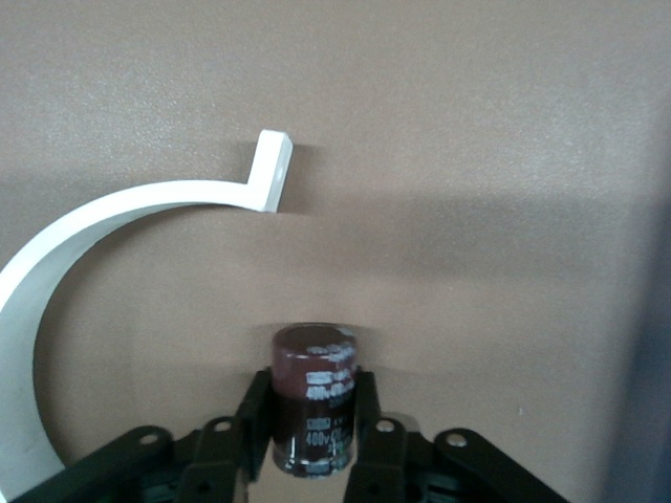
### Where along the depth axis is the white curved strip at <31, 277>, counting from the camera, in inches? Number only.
5.1

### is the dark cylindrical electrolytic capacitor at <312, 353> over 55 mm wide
Nope

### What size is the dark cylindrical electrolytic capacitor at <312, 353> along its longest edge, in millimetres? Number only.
52

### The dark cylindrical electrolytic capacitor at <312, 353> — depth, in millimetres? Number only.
133

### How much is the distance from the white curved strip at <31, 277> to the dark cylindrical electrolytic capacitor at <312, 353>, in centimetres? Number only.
9.4

